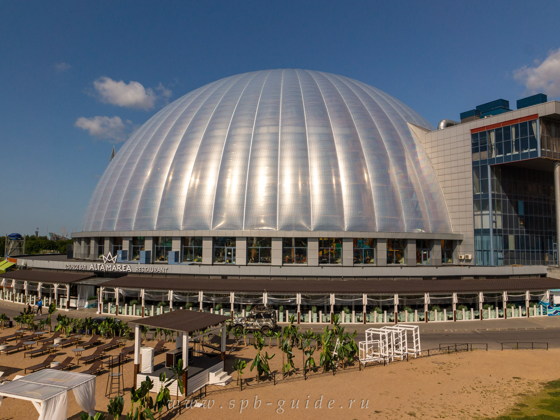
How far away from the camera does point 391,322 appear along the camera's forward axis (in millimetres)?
36093

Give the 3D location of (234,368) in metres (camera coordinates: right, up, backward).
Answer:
(-2.81, -9.74, -22.31)

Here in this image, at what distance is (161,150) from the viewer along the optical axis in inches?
1896

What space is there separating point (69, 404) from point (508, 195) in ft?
171

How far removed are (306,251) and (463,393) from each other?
885 inches

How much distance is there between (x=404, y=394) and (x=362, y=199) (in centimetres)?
2554

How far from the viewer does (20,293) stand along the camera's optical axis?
46.1 metres

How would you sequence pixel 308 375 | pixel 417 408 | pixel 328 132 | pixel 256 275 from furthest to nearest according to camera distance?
1. pixel 328 132
2. pixel 256 275
3. pixel 308 375
4. pixel 417 408

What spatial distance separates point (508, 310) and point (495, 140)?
21.2 metres

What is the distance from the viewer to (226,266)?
126 feet

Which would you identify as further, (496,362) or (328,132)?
(328,132)

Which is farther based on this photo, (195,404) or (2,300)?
(2,300)

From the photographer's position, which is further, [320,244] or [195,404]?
[320,244]

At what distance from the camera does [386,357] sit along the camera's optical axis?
24.3 meters

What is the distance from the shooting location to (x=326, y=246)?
4041 cm

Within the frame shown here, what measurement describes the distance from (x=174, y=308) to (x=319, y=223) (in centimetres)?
1789

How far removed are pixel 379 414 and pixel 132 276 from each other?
106 feet

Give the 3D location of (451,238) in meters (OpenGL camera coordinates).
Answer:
(21.81, -3.69, -47.07)

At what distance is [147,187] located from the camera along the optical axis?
46.0 metres

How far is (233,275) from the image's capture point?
38.2 meters

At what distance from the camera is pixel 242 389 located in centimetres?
1945

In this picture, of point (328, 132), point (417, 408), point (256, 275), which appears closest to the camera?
point (417, 408)

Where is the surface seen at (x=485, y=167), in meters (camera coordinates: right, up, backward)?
(26.64, 5.54, -48.10)
